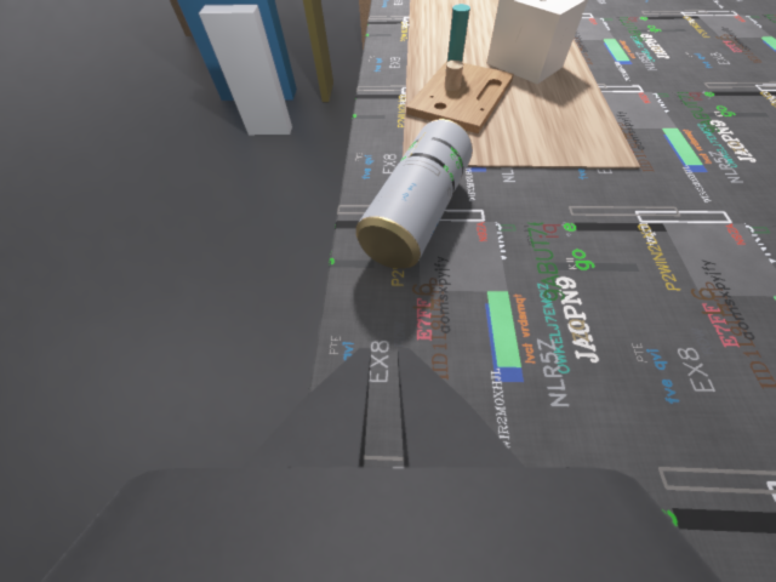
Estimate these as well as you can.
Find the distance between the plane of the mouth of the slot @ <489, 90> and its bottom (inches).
0.2

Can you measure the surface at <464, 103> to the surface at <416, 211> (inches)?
8.7

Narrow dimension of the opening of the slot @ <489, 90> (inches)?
0.7

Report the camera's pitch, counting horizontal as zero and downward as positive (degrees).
58

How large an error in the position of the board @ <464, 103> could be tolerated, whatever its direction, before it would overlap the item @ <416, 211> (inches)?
2.7

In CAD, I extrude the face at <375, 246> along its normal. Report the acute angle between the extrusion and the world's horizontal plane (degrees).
0

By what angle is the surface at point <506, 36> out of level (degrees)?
90

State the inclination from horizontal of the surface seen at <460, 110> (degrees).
0

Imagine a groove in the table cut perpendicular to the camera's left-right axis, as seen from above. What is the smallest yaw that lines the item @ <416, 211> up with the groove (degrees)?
27

